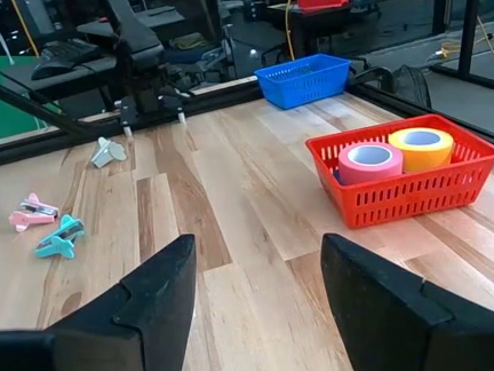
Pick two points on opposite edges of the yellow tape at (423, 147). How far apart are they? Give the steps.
Actual size ≈ 5.0 cm
Opposite edges: (401, 152), (454, 143)
Apparent size = √((454 - 401)² + (152 - 143)²) = 54 px
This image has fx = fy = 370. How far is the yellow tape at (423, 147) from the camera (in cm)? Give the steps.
Depth = focal length · actual size / apparent size = 370 · 5.0 / 54 = 34.3 cm
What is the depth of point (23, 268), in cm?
40.2
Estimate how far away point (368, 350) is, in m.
0.079
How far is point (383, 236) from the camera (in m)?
0.343
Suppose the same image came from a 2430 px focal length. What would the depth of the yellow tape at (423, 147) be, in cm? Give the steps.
Depth = focal length · actual size / apparent size = 2430 · 5.0 / 54 = 225.0 cm
